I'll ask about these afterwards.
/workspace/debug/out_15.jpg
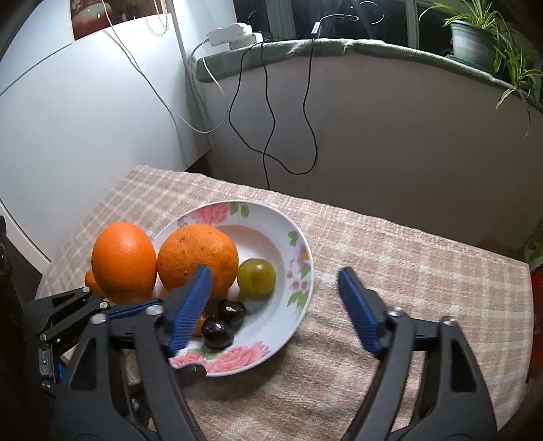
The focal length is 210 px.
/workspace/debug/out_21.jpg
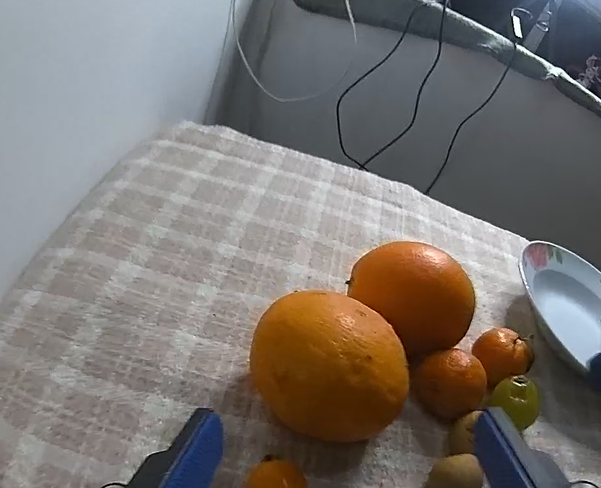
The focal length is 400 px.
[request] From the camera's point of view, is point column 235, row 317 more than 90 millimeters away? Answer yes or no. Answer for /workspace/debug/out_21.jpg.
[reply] yes
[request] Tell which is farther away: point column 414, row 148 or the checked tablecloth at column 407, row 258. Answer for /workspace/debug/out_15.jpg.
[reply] point column 414, row 148
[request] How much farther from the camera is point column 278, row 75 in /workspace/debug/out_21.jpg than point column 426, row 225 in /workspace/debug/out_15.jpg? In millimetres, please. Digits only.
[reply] 127
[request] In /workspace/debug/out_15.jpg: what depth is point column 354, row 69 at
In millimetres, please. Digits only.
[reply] 324
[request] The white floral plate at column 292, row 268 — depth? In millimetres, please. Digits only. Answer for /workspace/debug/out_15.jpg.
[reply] 172
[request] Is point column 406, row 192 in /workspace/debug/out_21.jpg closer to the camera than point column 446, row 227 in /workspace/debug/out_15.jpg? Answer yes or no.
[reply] yes
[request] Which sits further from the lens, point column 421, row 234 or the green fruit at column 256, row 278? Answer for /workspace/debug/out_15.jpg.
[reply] point column 421, row 234
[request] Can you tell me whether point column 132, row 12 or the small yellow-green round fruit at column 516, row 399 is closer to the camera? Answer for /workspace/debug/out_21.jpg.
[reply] small yellow-green round fruit at column 516, row 399
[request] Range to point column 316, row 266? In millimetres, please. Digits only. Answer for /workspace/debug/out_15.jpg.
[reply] 198
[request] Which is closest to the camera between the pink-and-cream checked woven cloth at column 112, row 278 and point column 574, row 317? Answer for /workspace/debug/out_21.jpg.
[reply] pink-and-cream checked woven cloth at column 112, row 278
